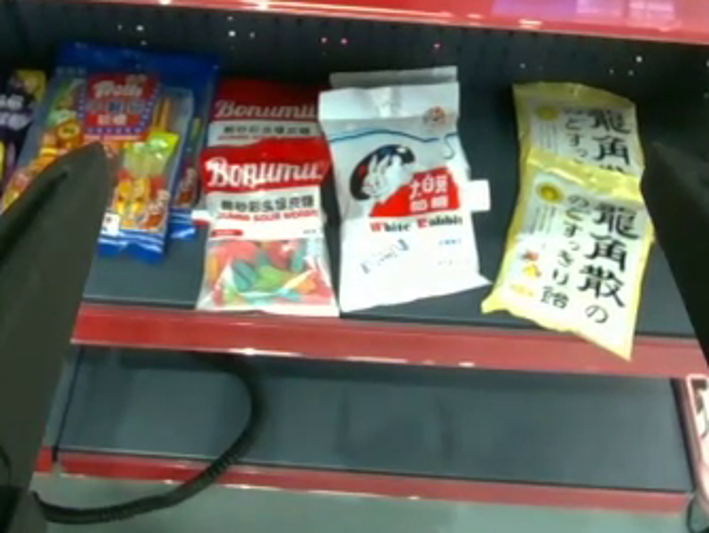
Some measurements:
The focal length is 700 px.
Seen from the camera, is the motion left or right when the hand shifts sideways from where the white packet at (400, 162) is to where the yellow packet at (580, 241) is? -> right
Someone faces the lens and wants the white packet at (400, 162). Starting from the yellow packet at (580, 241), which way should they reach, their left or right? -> right
